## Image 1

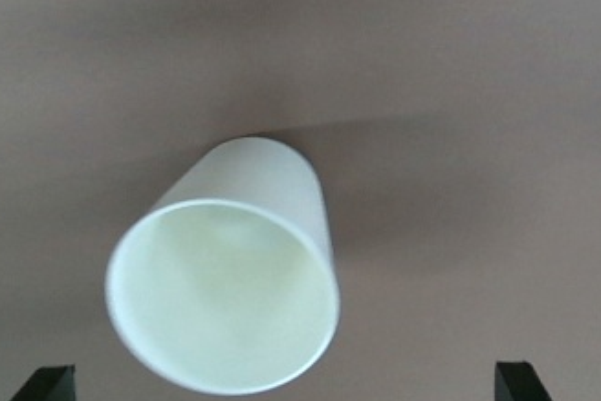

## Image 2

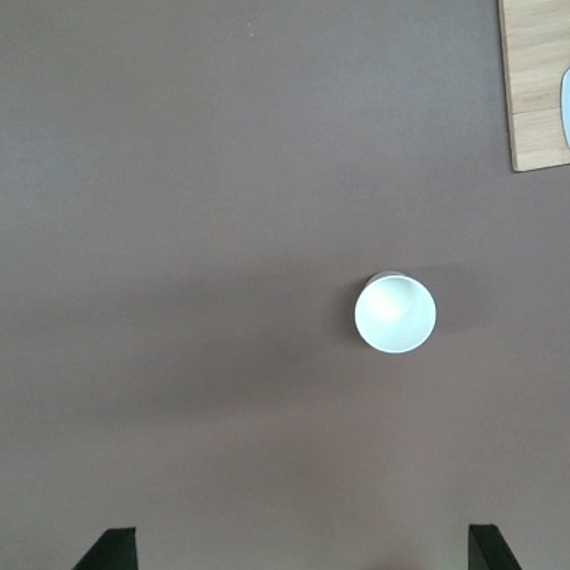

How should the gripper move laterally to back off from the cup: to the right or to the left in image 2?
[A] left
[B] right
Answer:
A
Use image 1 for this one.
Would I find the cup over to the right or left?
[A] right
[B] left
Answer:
B
